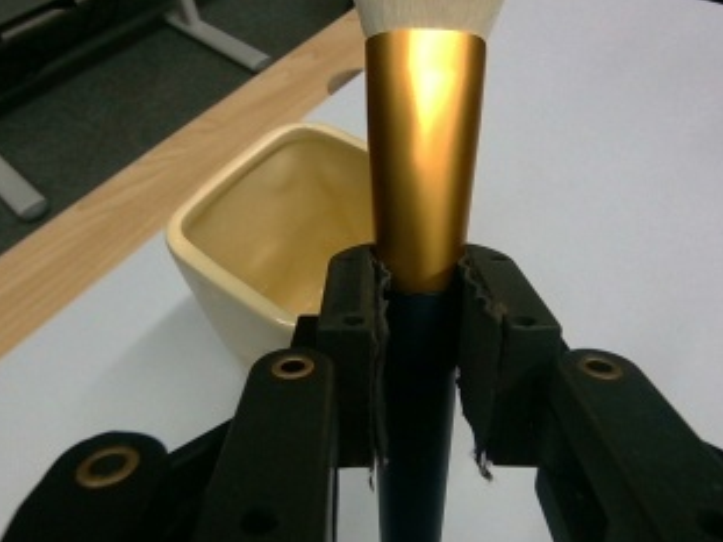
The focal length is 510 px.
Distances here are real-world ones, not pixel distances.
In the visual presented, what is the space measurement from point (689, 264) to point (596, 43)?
23.1cm

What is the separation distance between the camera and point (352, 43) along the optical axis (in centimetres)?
48.2

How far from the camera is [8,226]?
48.61 inches

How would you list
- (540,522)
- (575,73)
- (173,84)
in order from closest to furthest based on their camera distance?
(540,522), (575,73), (173,84)

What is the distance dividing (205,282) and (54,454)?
15.1 cm

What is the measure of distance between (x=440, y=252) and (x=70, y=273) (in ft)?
1.085

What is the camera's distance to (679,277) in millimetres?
283

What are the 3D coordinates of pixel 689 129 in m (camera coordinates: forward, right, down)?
(0.355, 0.235, -0.101)

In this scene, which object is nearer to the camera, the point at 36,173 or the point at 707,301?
the point at 707,301

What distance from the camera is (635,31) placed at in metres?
0.428

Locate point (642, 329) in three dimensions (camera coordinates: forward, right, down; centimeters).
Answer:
(26.6, 15.1, 3.1)

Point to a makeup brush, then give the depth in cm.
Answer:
[424, 157], 7.8 cm

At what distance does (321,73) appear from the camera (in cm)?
45.6

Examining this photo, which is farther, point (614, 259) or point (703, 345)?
point (614, 259)

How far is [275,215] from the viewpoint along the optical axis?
9.02 inches

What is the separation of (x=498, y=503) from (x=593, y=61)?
35.5cm

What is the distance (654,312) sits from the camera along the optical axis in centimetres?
27.1

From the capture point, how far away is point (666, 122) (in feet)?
1.179

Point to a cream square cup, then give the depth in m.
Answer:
[266,231], 0.230 m
